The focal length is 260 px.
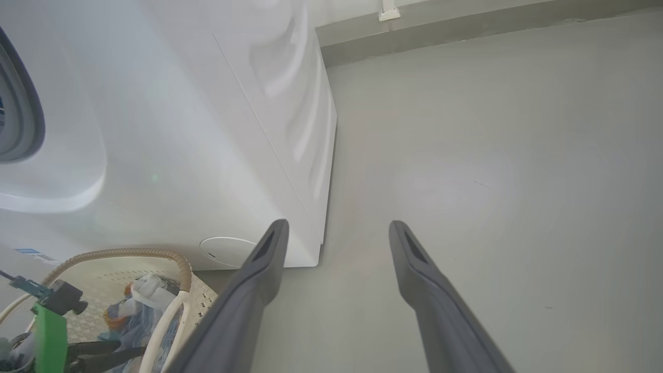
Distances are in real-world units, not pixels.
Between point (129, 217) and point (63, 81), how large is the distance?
6.93 inches

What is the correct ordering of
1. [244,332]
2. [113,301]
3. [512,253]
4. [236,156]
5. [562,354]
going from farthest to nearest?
[113,301]
[512,253]
[562,354]
[236,156]
[244,332]

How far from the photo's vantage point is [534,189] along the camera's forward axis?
428 millimetres

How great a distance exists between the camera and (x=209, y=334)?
6.1cm

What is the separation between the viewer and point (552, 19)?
0.728 m

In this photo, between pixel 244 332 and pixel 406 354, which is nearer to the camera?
pixel 244 332

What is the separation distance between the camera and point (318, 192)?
1.462 ft

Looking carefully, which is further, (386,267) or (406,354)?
(386,267)

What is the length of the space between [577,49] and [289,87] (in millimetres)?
817

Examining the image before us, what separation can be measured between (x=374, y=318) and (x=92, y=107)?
1.276ft

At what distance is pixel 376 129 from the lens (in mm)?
634

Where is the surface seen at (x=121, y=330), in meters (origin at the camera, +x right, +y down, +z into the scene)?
(-0.305, 0.179, 0.359)

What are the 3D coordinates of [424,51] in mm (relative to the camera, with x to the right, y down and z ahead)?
(308, -514, 822)

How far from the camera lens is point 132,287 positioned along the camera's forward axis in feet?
1.267

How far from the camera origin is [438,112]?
0.616m

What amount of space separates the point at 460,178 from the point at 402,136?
178 millimetres

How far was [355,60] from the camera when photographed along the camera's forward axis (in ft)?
2.924

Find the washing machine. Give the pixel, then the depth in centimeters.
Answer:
[206, 129], 20.7 centimeters
